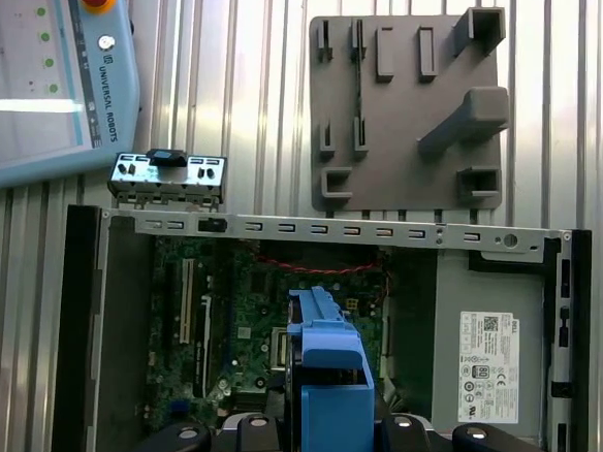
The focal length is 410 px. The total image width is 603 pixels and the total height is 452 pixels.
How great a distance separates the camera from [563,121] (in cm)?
45.5

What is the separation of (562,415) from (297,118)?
1.164 ft

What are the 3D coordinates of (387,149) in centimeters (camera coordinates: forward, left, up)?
(44.4, -9.4, 8.4)

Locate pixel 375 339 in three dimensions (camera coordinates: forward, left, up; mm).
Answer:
(426, -77, -118)

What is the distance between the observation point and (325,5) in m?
0.46

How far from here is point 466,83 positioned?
1.474ft

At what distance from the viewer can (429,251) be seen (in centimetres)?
30.9

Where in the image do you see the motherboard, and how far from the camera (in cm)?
(239, 314), 42.5 cm

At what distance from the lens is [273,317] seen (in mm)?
425

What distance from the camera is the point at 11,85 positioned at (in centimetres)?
42.4

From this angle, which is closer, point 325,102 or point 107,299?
point 107,299

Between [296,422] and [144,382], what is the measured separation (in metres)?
0.36

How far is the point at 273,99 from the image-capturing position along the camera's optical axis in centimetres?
45.3

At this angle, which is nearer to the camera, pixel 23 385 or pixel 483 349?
pixel 483 349

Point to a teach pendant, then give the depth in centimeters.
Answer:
(41, 75), 42.3 centimeters

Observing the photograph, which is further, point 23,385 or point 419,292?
point 23,385

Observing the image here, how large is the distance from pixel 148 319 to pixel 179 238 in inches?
3.51

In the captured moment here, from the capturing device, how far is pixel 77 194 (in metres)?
0.45

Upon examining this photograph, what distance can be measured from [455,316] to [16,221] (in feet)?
1.50
